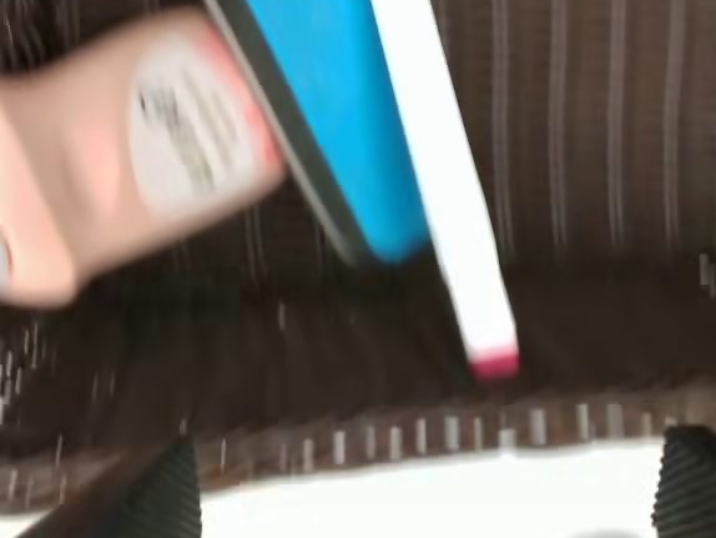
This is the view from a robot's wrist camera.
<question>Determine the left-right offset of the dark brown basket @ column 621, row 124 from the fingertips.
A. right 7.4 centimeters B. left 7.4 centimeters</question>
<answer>A</answer>
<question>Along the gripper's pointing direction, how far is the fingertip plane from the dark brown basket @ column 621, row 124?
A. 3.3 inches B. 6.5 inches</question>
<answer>B</answer>
